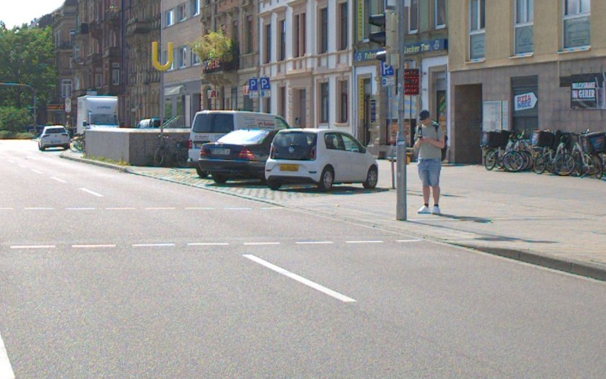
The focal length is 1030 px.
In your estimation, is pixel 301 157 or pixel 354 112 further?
pixel 354 112

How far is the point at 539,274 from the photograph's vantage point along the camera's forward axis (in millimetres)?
10788

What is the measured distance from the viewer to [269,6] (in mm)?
59185

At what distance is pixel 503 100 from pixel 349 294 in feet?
88.0

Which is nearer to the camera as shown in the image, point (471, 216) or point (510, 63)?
point (471, 216)

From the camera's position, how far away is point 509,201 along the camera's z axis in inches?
858

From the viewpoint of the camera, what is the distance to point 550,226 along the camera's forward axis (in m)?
15.8

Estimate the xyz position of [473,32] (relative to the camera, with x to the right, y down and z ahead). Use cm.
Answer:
(615, -536, 3701)

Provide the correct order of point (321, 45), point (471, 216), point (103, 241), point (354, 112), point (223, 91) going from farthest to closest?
point (223, 91)
point (321, 45)
point (354, 112)
point (471, 216)
point (103, 241)

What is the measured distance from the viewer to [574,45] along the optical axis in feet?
104

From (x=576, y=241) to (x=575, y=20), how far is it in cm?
1977

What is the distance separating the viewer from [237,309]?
849 cm

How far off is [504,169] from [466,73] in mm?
5435

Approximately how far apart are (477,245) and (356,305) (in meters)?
4.69

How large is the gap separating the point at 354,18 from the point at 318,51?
192 inches

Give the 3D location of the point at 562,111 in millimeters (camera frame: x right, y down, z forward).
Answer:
(8022, -2308, 32020)

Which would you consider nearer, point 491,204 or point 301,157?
point 491,204

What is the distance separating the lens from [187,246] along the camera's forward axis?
1262cm

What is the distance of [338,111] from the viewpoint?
4960 centimetres

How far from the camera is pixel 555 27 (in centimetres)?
3223

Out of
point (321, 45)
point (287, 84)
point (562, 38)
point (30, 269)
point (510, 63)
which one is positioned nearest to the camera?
point (30, 269)

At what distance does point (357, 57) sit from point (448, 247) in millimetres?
34501

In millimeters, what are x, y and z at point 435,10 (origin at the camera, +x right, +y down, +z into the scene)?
(5208, -6710, 40390)
